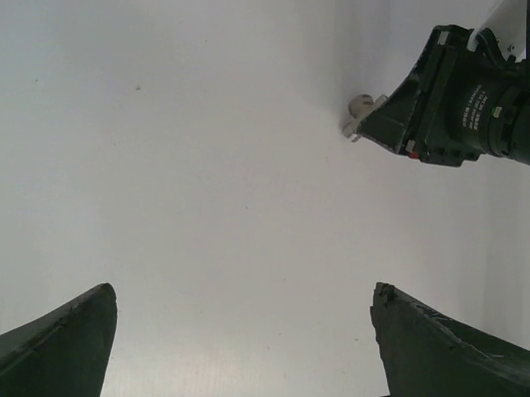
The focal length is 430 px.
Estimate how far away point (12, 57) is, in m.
0.295
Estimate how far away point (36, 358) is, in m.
0.092
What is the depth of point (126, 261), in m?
0.340
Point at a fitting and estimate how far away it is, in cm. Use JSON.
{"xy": [356, 109], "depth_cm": 44.2}
